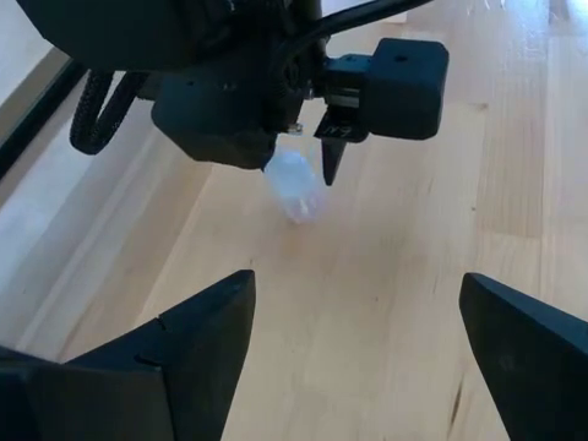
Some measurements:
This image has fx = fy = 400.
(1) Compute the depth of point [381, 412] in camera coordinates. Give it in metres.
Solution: 0.241 metres from the camera.
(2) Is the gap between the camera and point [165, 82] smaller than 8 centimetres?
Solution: no
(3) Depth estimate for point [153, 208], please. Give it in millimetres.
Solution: Approximately 372 millimetres.
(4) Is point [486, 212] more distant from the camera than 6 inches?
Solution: yes
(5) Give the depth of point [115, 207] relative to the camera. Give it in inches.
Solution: Roughly 15.2 inches from the viewpoint.
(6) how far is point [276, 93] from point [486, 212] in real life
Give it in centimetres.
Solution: The distance is about 19.9 centimetres.
